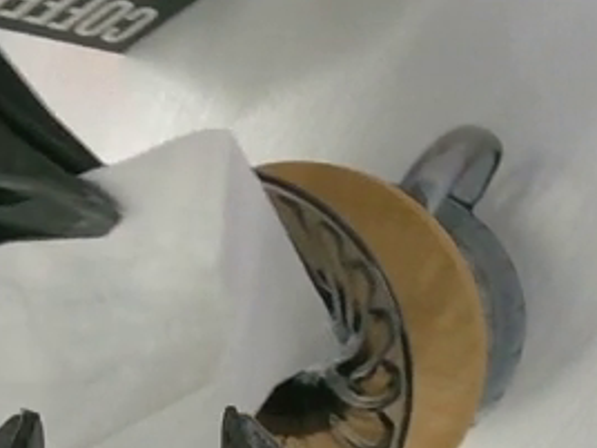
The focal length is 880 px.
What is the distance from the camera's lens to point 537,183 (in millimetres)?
363

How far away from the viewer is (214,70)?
41.5 cm

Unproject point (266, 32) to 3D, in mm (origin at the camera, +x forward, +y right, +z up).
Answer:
(406, -16, 86)

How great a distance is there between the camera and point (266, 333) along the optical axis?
0.716 ft

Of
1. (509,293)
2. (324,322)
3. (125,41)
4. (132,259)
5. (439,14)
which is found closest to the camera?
(132,259)

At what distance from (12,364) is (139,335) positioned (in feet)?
0.128

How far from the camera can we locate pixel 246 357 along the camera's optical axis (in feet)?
0.688

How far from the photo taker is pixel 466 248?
33.3 cm

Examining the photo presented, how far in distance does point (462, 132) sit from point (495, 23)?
0.248ft

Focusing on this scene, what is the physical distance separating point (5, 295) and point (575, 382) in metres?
0.230

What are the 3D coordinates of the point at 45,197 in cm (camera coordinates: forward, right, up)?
(19.7, -5.8, 0.6)

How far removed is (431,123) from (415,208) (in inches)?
4.39

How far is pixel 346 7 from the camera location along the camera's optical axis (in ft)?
1.287

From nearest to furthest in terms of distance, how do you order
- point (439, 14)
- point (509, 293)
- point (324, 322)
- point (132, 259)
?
1. point (132, 259)
2. point (324, 322)
3. point (509, 293)
4. point (439, 14)

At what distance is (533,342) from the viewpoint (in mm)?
363

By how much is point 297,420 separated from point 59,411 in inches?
3.01

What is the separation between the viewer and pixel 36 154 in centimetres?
18.8

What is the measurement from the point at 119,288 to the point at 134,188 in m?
0.026

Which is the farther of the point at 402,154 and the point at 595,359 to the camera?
the point at 402,154

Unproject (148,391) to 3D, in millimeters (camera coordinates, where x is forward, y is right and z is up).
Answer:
(211, -37, -41)

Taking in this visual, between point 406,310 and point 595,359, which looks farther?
point 595,359

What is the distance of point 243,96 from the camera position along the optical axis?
409 millimetres

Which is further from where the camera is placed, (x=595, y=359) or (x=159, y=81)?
(x=159, y=81)
